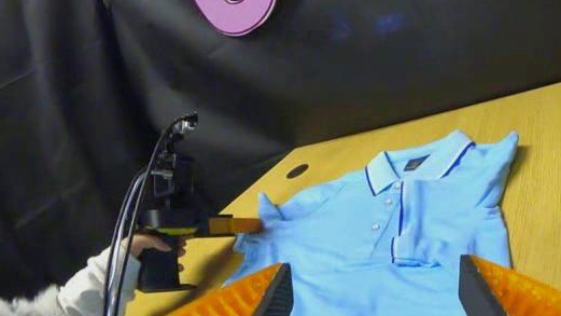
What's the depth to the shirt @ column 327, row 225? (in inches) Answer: The camera is 17.4in from the shirt @ column 327, row 225.
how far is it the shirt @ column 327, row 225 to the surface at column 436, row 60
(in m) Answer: About 0.364m.
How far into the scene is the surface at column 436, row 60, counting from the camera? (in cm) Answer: Estimated at 52.4cm.
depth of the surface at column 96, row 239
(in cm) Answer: 85.6cm or so.
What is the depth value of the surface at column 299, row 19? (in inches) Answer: Around 24.3in.
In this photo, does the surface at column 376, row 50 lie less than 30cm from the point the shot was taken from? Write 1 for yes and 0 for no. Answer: 0
